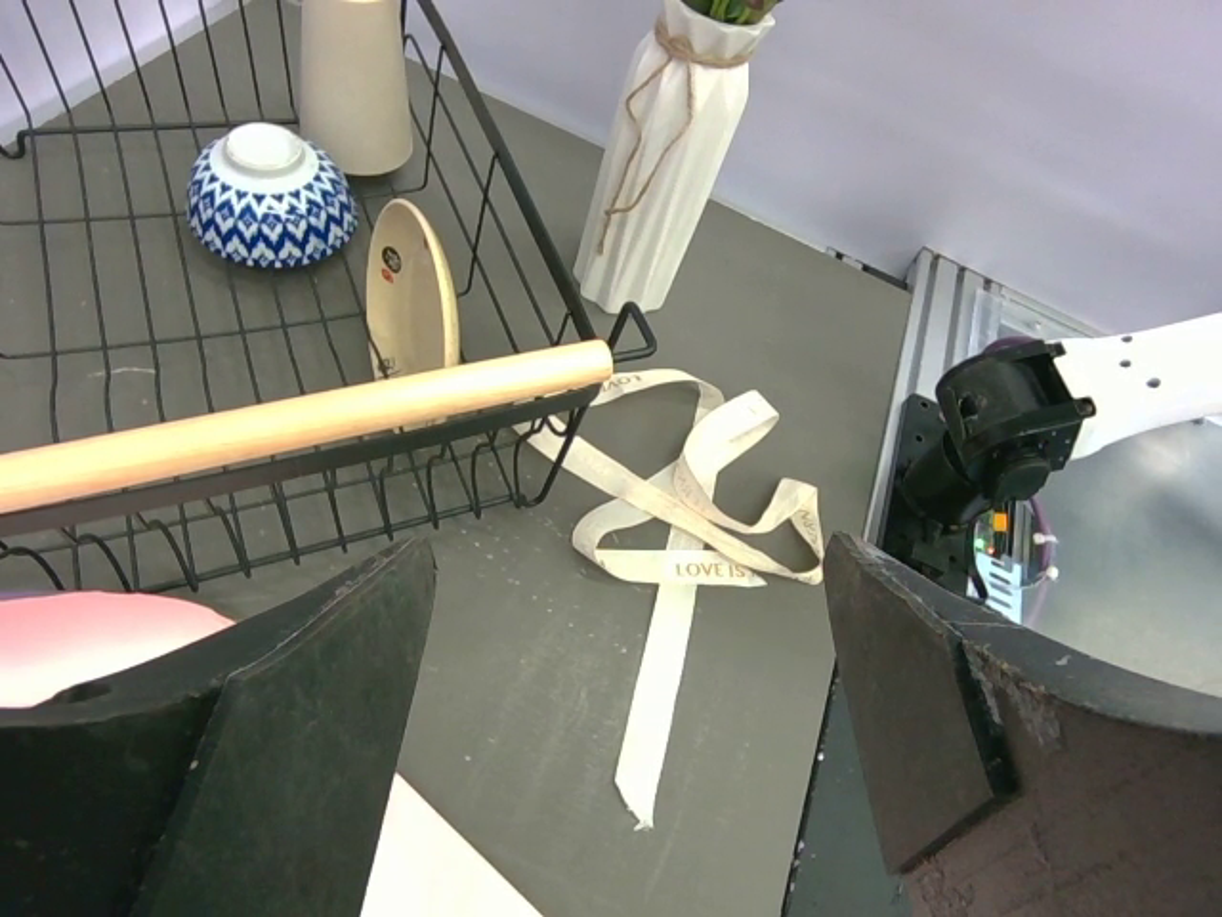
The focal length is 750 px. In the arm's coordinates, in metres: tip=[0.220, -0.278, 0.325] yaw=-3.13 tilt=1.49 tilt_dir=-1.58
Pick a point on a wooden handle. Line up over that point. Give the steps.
Wooden handle: pixel (90, 467)
Going straight down, the gripper lands at: (503, 821)
Offset right in the picture: about -0.158 m
Offset up in the picture: about 0.066 m
Picture right, in the arm's axes = (cos(yaw), sin(yaw)) = (cos(-3.13), sin(-3.13)) = (-1.000, -0.012)
Picture up, in the arm's axes = (-sin(yaw), cos(yaw)) = (0.012, -1.000)
Move = offset right * picture right + offset up * picture up = -0.158 * (-1.000, -0.012) + 0.066 * (0.012, -1.000) = (0.159, -0.064) m
New position = tip + move = (0.220, -0.278) + (0.159, -0.064) = (0.379, -0.342) m
Distance to move = sqrt(0.159^2 + (-0.064)^2) = 0.171 m
Lined up before moving (within 0.02 m)? 0.171 >= 0.02, so no
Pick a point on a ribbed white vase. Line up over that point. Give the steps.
Ribbed white vase: pixel (669, 148)
Going straight down, the gripper lands at: (503, 821)
Offset right in the picture: about 0.055 m
Offset up in the picture: about 0.371 m
Picture right, in the arm's axes = (cos(yaw), sin(yaw)) = (cos(-3.13), sin(-3.13)) = (-1.000, -0.012)
Picture up, in the arm's axes = (-sin(yaw), cos(yaw)) = (0.012, -1.000)
Move = offset right * picture right + offset up * picture up = 0.055 * (-1.000, -0.012) + 0.371 * (0.012, -1.000) = (-0.051, -0.372) m
New position = tip + move = (0.220, -0.278) + (-0.051, -0.372) = (0.169, -0.650) m
Distance to move = sqrt((-0.051)^2 + (-0.372)^2) = 0.375 m
Lined up before moving (within 0.02 m)? 0.375 >= 0.02, so no
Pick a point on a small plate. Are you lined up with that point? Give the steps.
Small plate: pixel (409, 285)
Going straight down, the gripper lands at: (503, 821)
Offset right in the picture: about -0.098 m
Offset up in the picture: about 0.297 m
Picture right, in the arm's axes = (cos(yaw), sin(yaw)) = (cos(-3.13), sin(-3.13)) = (-1.000, -0.012)
Picture up, in the arm's axes = (-sin(yaw), cos(yaw)) = (0.012, -1.000)
Move = offset right * picture right + offset up * picture up = -0.098 * (-1.000, -0.012) + 0.297 * (0.012, -1.000) = (0.102, -0.296) m
New position = tip + move = (0.220, -0.278) + (0.102, -0.296) = (0.322, -0.574) m
Distance to move = sqrt(0.102^2 + (-0.296)^2) = 0.313 m
Lined up (within 0.02 m)? 0.313 >= 0.02, so no
